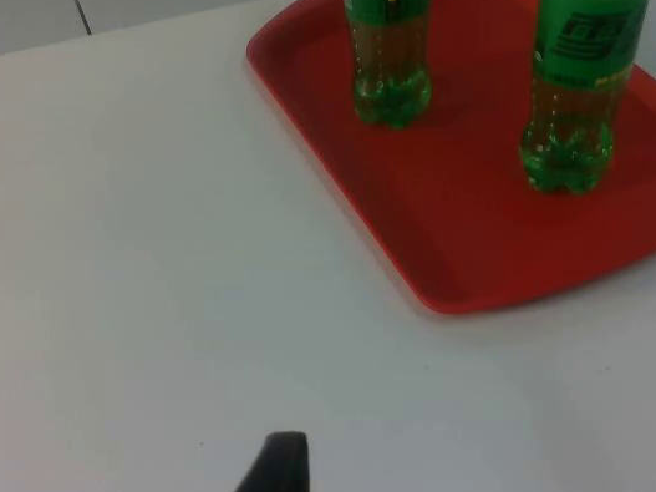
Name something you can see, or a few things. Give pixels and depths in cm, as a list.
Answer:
- black-capped bottle [579, 72]: 45.7 cm
- tray [459, 212]: 53.1 cm

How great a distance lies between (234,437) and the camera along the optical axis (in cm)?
43.5

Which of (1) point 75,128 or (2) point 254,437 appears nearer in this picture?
(2) point 254,437

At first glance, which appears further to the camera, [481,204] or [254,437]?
[481,204]

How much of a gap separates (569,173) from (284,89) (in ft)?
0.80

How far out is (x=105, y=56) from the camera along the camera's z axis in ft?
2.28

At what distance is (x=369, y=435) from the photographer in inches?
16.89

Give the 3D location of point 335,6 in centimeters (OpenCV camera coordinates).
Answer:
(0.7, -20.9, 68.1)

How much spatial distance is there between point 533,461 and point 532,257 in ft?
0.47

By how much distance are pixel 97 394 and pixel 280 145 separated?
0.24 metres

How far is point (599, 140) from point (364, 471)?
0.27 metres

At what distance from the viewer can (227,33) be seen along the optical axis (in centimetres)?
70.4

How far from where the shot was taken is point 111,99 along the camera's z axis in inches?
25.75

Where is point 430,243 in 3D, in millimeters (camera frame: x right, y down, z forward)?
(69, -2, 514)

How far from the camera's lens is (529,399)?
1.427ft

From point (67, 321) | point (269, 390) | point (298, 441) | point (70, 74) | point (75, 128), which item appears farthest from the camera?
point (70, 74)

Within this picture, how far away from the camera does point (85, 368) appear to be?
1.562ft

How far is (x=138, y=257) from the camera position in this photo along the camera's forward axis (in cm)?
53.3
